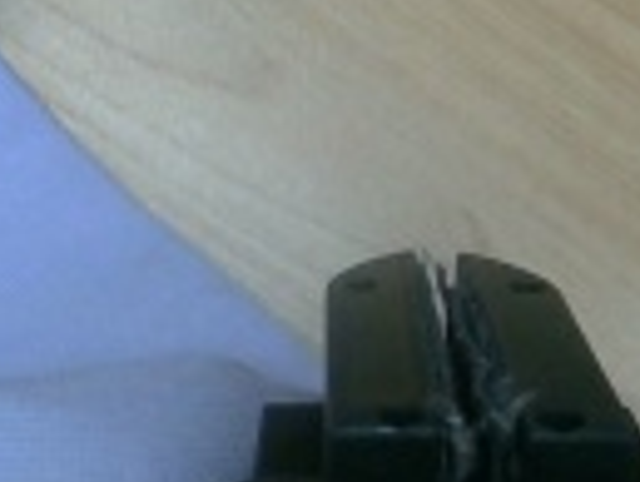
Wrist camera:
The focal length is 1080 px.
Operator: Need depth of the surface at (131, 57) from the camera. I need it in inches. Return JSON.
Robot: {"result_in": 6.6}
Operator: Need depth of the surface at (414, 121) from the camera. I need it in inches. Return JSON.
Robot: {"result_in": 6.6}
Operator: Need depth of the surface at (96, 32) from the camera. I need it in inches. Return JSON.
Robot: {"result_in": 6.7}
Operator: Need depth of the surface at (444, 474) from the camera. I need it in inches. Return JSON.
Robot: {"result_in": 3.0}
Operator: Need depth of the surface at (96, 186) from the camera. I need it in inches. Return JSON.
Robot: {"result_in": 6.2}
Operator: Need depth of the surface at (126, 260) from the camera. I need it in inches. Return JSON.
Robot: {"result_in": 6.1}
